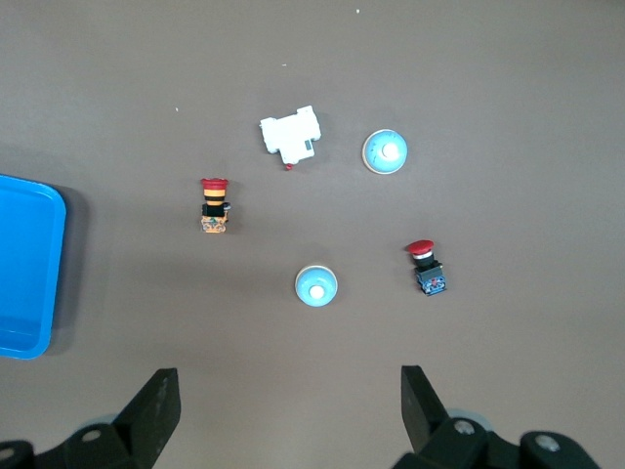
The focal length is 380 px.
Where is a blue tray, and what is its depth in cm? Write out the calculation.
Location: (31, 205)
Opposite edges: (33, 182), (33, 358)
Size in the image = 358 - 182 = 176 px
Actual size ~ 25.9 cm
Distance = focal length * actual size / size in the image = 380 * 25.9 / 176 = 55.9 cm
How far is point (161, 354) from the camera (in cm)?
59.1
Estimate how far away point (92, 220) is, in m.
0.560
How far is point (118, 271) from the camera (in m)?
0.571
